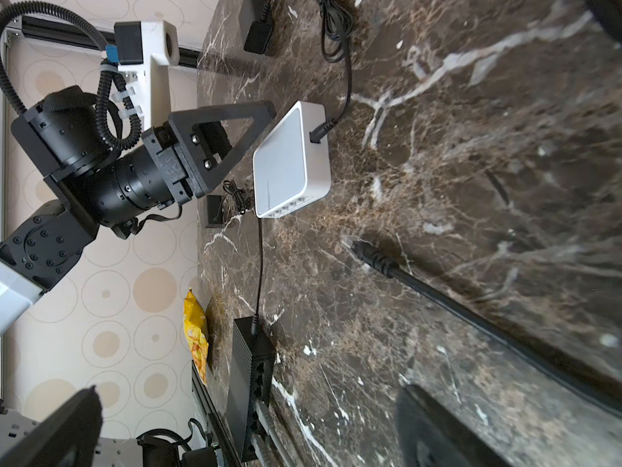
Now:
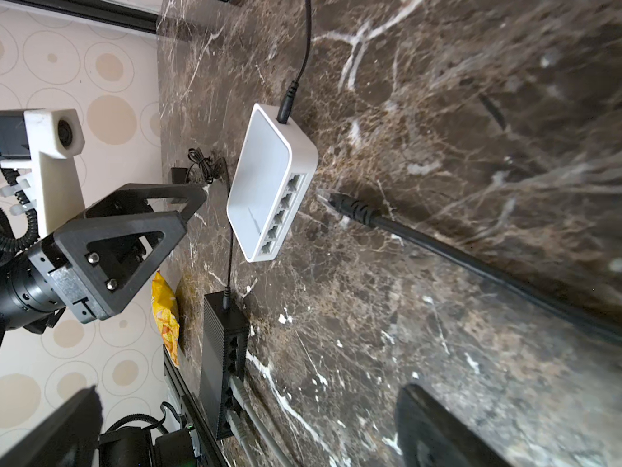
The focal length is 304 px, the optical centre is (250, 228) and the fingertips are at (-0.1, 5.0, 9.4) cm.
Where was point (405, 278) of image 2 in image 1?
[421, 327]
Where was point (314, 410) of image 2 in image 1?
[335, 443]
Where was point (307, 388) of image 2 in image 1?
[330, 420]
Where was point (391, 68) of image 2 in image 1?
[409, 135]
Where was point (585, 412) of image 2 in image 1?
out of view
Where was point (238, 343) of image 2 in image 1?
[265, 369]
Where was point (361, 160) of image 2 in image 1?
[381, 212]
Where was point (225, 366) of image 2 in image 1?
[251, 390]
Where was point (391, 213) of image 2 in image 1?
[409, 265]
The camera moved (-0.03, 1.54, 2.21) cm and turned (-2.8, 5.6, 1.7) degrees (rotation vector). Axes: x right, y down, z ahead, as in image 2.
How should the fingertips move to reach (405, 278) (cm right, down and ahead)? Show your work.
Match in image 1: (421, 327)
Lens distortion: small, but non-square pixels can throw off triangulation
Depth ≈ 14.9 cm
Right of the camera ≈ 7.6 cm
Down from the camera ≈ 2.3 cm
From the fingertips = (right, down, depth) − fingertips = (7.6, 2.3, 14.9) − (-0.1, 5.0, 9.4) = (7.7, -2.7, 5.5) cm
Would the fingertips close on that exact spot? no
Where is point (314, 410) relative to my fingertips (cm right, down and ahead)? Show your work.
Match in image 1: (335, 443)
Lens distortion: small
With the camera's turn undone = (335, 443) rotated by (2.8, -5.6, -1.7) degrees = (307, 415)
Parallax in x = 307 − 314 = -7 px, too small to triangulate
Depth ≈ 21.8 cm
Right of the camera ≈ 4.6 cm
Down from the camera ≈ 12.2 cm
From the fingertips = (right, down, depth) − fingertips = (4.6, 12.2, 21.8) − (-0.1, 5.0, 9.4) = (4.7, 7.2, 12.4) cm
Would the fingertips close on that exact spot? no
